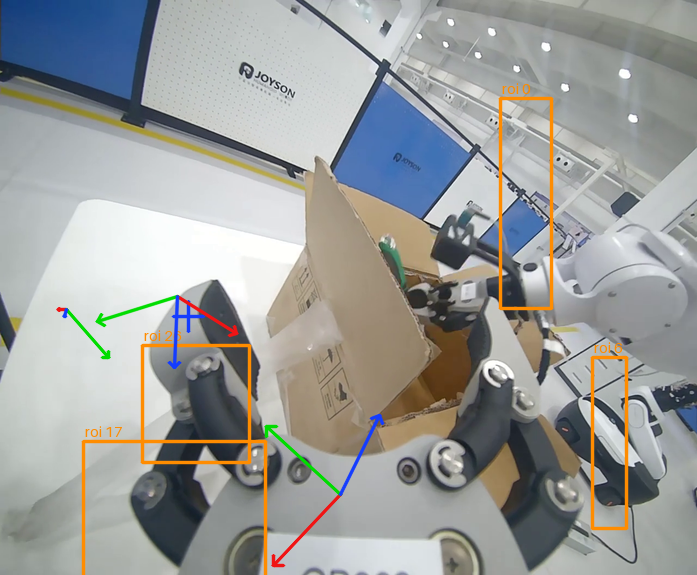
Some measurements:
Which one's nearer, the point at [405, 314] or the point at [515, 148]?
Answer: point at [405, 314]
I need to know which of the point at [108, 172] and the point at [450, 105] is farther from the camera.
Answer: point at [450, 105]
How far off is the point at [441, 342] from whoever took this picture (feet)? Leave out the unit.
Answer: 1.7
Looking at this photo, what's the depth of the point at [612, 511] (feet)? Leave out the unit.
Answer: 4.9
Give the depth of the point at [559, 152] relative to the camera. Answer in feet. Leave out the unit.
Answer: 16.8
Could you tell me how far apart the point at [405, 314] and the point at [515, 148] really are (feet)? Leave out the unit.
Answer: 22.2
